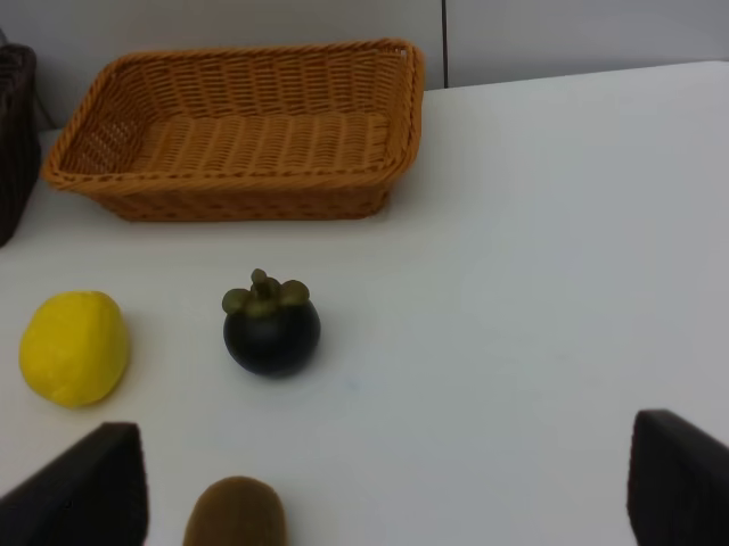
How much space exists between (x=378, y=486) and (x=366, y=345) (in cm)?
10.2

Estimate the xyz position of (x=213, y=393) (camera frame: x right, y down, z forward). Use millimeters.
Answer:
(-99, 77, 457)

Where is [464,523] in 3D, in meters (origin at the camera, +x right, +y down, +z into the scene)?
(0.056, 0.135, 0.378)

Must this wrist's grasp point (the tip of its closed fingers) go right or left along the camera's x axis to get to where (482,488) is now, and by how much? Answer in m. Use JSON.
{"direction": "right", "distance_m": 0.063}

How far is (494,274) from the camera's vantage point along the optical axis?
49.9 centimetres

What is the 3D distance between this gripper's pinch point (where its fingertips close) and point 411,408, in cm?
31.7

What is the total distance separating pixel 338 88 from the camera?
0.648 m

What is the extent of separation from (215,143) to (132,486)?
569mm

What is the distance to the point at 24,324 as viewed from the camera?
519mm

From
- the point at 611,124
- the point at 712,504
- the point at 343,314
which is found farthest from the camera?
the point at 611,124

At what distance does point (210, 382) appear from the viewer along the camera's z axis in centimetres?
46.3

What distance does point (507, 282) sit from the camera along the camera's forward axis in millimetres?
493

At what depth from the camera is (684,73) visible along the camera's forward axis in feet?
2.102

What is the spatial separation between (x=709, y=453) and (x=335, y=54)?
0.579m

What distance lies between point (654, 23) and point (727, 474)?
0.637 meters

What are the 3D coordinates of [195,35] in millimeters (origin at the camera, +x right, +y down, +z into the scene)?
(-159, -231, 662)

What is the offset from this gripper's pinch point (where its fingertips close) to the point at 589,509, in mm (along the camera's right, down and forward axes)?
(119, 95, 256)

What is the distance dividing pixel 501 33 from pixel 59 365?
0.481 m

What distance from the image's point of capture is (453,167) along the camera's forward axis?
0.587 m

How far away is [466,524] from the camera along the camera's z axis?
1.241 feet

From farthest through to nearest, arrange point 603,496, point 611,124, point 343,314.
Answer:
point 611,124, point 343,314, point 603,496

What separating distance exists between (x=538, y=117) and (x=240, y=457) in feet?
1.304

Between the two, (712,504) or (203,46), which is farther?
(203,46)

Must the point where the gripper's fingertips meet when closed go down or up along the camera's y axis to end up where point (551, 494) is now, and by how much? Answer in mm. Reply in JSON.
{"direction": "down", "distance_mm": 90}

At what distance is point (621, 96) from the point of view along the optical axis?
2.062ft

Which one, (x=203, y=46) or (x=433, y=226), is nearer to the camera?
(x=433, y=226)

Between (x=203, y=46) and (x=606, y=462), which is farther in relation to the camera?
(x=203, y=46)
